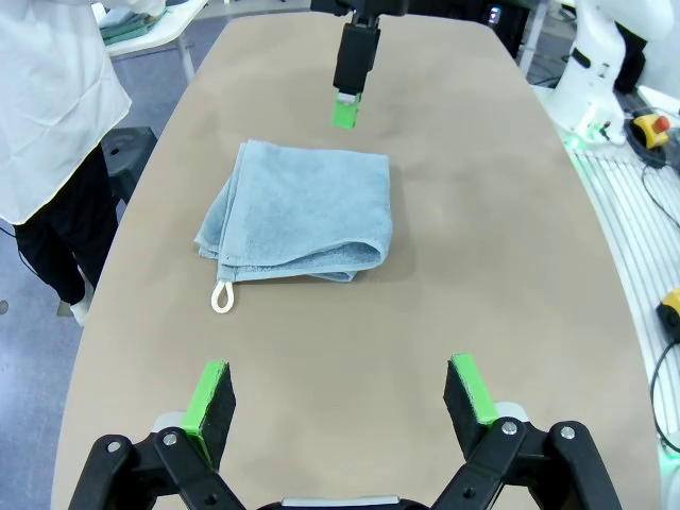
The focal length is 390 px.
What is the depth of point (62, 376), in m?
1.16
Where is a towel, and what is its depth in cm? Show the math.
Pixel: (302, 218)
Edges: (196, 237), (390, 188)
Size in the image = √((390 - 196)² + (237 - 188)²) = 200 px
True size ≈ 21.8 cm
Depth = focal length × true size / size in the image = 390 × 21.8 / 200 = 42.5 cm
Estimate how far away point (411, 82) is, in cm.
56.8
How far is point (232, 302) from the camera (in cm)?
35.7
